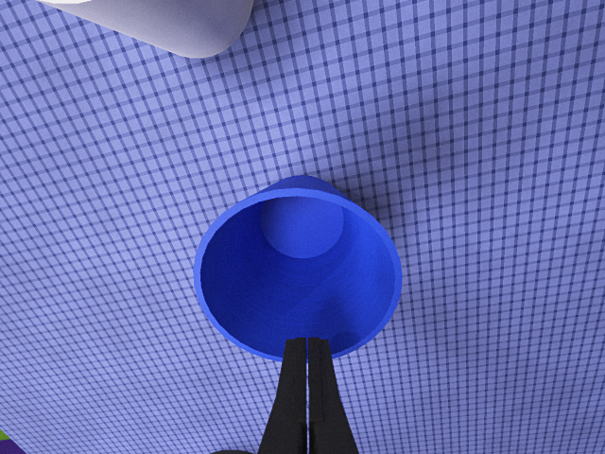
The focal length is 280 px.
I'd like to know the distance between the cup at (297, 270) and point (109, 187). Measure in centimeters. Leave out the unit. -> 13.9
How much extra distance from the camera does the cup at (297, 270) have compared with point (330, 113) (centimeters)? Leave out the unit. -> 2.5
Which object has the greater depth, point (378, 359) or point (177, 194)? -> point (378, 359)
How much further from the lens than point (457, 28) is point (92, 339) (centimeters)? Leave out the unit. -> 9.7
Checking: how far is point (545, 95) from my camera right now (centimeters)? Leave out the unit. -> 15.7
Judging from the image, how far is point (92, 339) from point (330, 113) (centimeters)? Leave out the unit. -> 27.2
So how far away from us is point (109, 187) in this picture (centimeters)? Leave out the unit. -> 18.6
